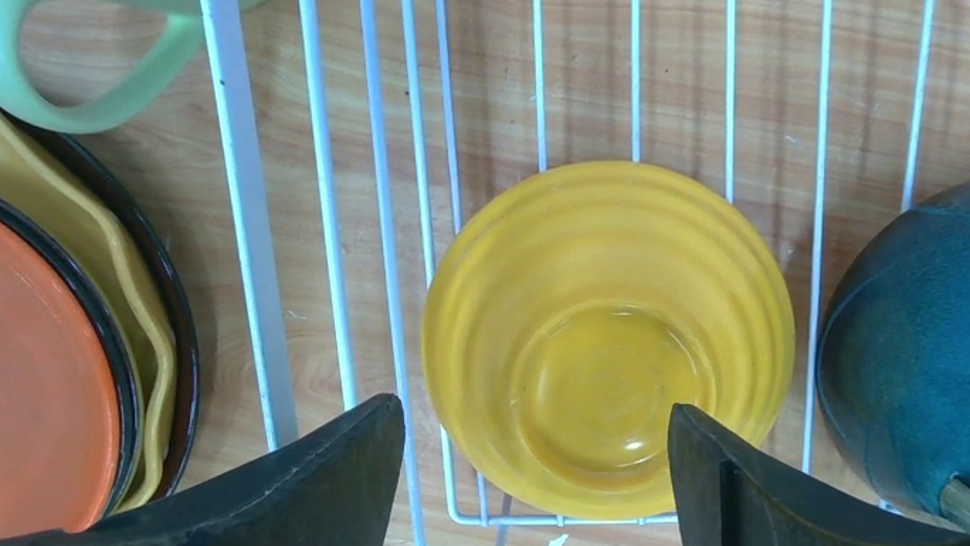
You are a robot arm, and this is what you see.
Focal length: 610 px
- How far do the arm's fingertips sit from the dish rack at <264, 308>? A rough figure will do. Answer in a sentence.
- The gap between the jaw tips and the dish rack at <264, 308> is about 6 centimeters.
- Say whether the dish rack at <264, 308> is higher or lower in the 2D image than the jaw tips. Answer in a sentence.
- The dish rack at <264, 308> is higher in the 2D image.
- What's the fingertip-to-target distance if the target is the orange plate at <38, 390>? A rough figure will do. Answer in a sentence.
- From the fingertips, the distance to the orange plate at <38, 390> comes to 18 centimeters.
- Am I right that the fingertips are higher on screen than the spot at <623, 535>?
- Yes.
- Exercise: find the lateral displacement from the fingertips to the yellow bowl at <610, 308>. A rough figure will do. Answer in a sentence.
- The lateral shift required before the jaws line up with the yellow bowl at <610, 308> is 2 centimeters to the right.
